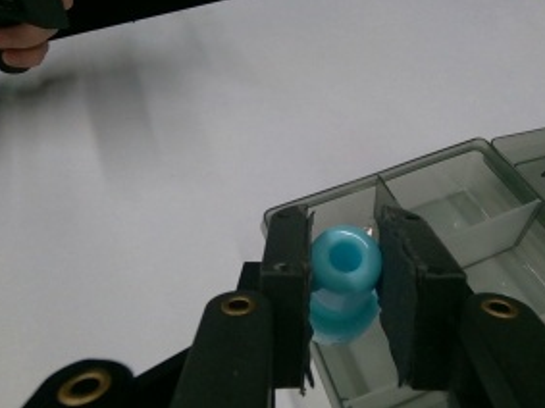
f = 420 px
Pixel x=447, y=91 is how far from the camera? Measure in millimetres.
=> 316
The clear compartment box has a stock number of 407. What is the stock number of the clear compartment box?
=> The clear compartment box's stock number is 407.
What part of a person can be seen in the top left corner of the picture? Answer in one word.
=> Hand
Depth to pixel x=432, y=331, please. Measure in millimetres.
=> 68
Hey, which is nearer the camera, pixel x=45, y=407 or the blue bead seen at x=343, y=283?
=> pixel x=45, y=407
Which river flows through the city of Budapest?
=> The Danube
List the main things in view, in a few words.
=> Black gripper, blue object, clear compartment box, hand, white surface
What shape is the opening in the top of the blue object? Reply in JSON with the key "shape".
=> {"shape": "round"}
